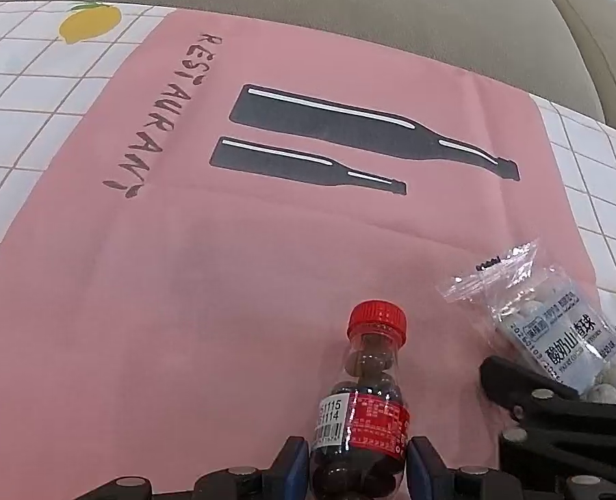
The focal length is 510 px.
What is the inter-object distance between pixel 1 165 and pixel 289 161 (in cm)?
15.4

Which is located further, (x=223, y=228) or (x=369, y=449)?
(x=223, y=228)

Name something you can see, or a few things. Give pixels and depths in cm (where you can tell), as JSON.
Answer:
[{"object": "small clear bottle", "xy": [356, 446]}, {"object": "pink cloth", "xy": [155, 297], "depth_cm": 19.8}]

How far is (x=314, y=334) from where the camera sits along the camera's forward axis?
199 millimetres

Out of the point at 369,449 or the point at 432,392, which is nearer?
the point at 369,449

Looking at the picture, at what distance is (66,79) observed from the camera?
0.937 ft

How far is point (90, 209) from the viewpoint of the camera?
0.725ft

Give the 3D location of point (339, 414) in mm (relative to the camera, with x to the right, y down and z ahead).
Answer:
(9, 49, 145)

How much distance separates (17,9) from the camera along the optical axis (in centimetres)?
34.8

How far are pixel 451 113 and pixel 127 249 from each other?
9.01 inches

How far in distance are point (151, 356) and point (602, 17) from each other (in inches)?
30.35

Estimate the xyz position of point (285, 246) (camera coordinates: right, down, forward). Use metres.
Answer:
(-0.010, -0.002, 0.225)

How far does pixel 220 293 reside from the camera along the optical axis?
0.668 ft

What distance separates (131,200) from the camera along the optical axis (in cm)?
22.8

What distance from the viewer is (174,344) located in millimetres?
186

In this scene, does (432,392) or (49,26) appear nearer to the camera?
(432,392)

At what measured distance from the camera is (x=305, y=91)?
1.016 ft

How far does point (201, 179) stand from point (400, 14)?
29.1 centimetres
